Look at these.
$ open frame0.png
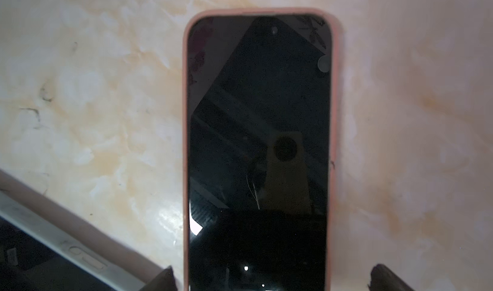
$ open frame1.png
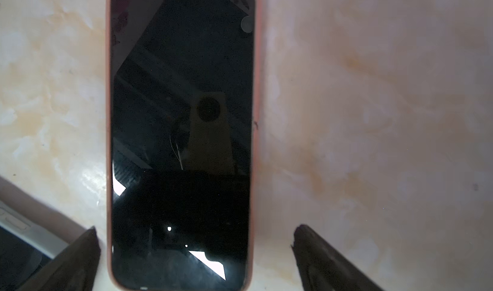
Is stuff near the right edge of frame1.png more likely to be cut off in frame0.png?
Yes
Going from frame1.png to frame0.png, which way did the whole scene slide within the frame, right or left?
Right
